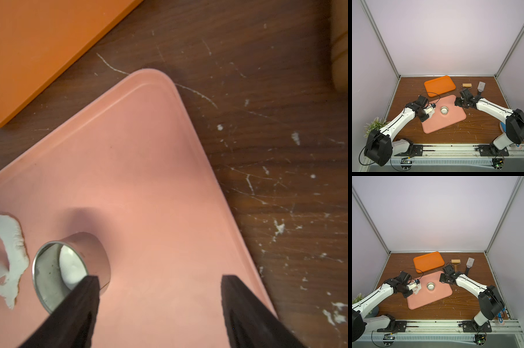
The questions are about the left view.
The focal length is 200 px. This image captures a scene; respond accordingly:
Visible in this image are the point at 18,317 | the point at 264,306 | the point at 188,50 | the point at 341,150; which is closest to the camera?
the point at 264,306

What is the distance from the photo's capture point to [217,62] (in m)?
0.185

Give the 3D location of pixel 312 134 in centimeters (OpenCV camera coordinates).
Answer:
(10.6, -2.9, 17.1)

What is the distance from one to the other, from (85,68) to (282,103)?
20.1 cm

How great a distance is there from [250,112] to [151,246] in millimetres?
146

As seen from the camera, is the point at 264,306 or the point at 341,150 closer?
the point at 264,306

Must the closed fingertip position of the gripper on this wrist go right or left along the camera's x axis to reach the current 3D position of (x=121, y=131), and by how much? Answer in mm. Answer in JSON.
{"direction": "left", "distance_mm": 44}

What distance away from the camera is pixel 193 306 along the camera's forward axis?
7.28 inches

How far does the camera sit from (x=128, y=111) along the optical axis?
20.0 cm

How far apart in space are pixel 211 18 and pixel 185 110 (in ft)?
0.276

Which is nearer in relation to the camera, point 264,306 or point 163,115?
point 264,306

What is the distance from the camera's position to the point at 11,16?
236 mm

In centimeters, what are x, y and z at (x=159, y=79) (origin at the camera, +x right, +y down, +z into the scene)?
(-1.6, -8.6, 19.1)

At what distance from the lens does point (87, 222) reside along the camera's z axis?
0.205 metres

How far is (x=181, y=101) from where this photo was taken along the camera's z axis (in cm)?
18.2

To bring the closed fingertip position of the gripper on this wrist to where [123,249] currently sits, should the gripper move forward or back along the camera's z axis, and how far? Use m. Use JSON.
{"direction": "forward", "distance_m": 0.103}

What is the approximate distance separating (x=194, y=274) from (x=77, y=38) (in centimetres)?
26.9

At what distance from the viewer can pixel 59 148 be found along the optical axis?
0.215 m

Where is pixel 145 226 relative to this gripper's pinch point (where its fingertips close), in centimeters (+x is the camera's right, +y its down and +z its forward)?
(-1.6, -0.2, 10.0)

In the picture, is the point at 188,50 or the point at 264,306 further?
the point at 188,50

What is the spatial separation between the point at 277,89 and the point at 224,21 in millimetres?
75

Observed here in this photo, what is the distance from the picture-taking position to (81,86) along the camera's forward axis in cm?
21.3

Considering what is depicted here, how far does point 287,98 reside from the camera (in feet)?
0.573

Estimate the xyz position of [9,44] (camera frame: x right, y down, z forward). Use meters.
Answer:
(-0.223, -0.164, 0.235)

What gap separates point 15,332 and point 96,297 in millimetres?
249

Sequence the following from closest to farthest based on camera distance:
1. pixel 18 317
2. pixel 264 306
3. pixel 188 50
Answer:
1. pixel 264 306
2. pixel 188 50
3. pixel 18 317

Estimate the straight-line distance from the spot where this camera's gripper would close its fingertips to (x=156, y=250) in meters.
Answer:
0.100
